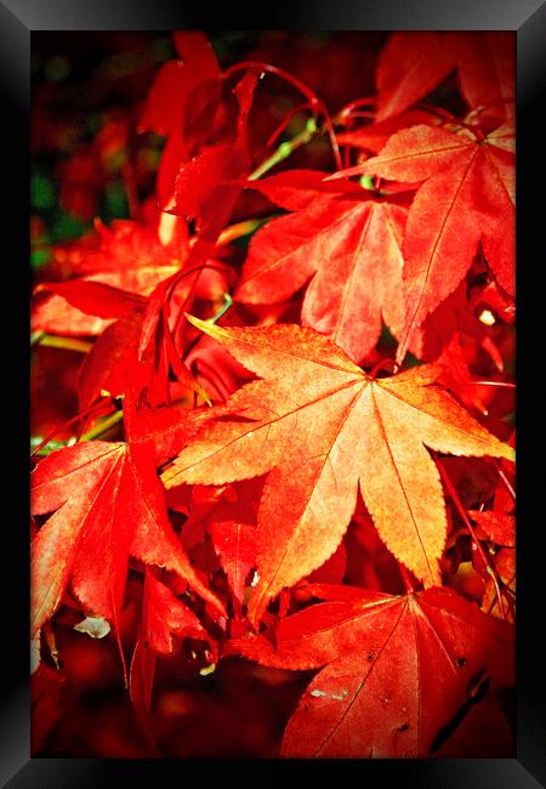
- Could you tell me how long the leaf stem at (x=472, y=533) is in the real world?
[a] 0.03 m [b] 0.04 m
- [b]
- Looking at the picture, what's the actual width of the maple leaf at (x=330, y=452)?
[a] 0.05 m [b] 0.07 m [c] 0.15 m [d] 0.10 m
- [b]
